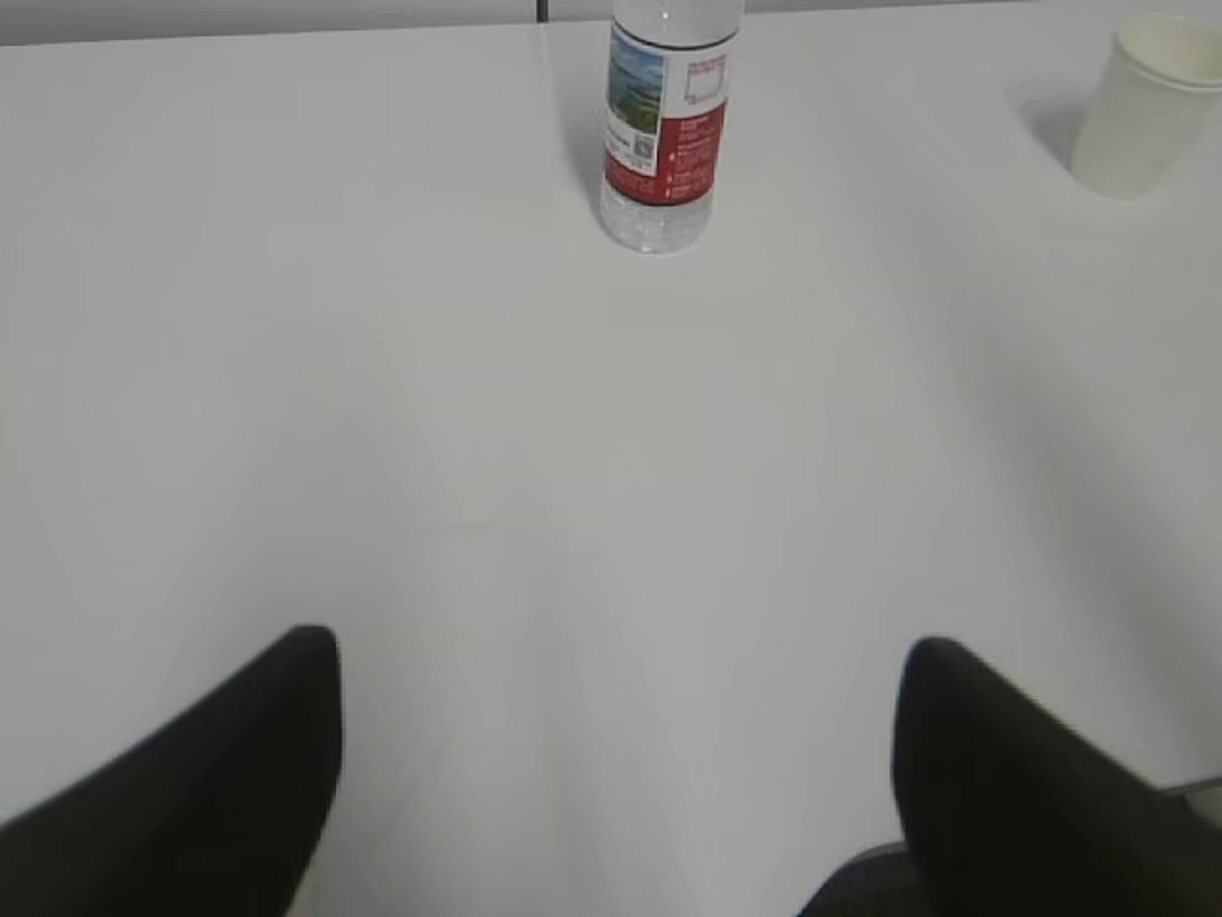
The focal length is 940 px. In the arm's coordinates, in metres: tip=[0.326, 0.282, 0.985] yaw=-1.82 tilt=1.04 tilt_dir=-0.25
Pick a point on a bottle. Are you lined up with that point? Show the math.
Bottle: at (667, 136)
Going straight down, the gripper lands: below the image
Offset right in the image ≈ 0.024 m
Offset up in the image ≈ 0.351 m
Image right, in the arm's axes = (cos(yaw), sin(yaw)) = (cos(-1.82), sin(-1.82)) = (-0.247, -0.969)
Image up, in the arm's axes = (-sin(yaw), cos(yaw)) = (0.969, -0.247)
Move = offset right · image right + offset up · image up = 0.024 · (-0.247, -0.969) + 0.351 · (0.969, -0.247) = (0.334, -0.110) m
Target = tip + move = (0.326, 0.282) + (0.334, -0.110) = (0.660, 0.172) m
Distance to move = √(0.334² + (-0.110)²) = 0.352 m
Lined up (within 0.02 m)? 0.352 ≥ 0.02, so no
